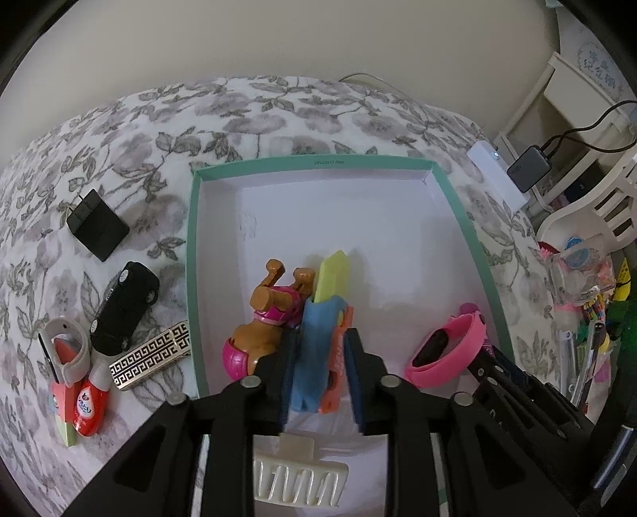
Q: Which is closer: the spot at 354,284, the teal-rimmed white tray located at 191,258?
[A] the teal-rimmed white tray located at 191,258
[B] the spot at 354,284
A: A
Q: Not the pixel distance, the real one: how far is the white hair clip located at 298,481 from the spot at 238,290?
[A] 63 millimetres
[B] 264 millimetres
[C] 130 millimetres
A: C
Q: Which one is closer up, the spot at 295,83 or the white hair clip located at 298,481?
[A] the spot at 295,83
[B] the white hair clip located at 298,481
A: B
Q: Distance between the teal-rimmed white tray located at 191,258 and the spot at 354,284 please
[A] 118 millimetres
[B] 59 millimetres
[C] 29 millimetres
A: A
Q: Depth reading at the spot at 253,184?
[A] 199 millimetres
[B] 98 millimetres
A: A
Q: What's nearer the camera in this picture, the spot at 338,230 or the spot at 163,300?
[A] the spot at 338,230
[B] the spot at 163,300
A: B
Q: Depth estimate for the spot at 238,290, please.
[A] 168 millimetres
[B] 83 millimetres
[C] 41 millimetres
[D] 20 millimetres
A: A
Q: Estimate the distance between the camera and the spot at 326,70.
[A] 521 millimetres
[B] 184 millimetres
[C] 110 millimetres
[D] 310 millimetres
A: D
